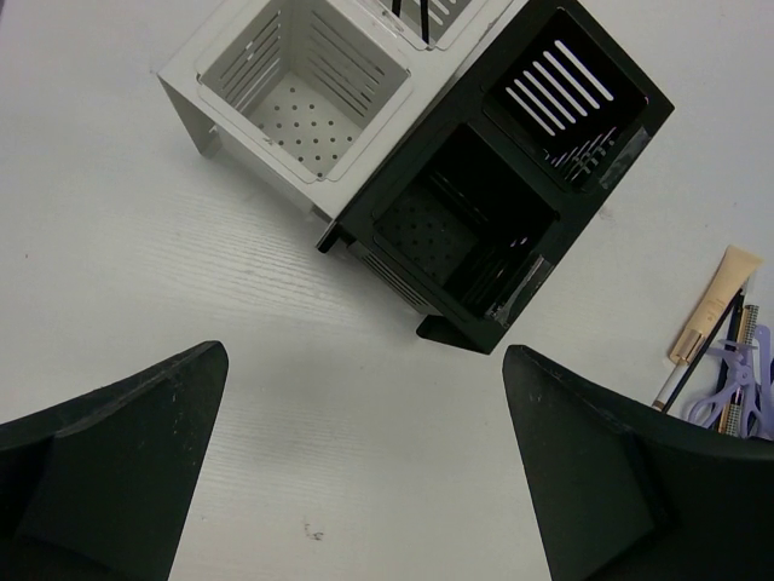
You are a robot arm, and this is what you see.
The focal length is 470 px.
Q1. my fingertips and the beige tube located at column 738, row 265, less than 800 mm apart?
A1. yes

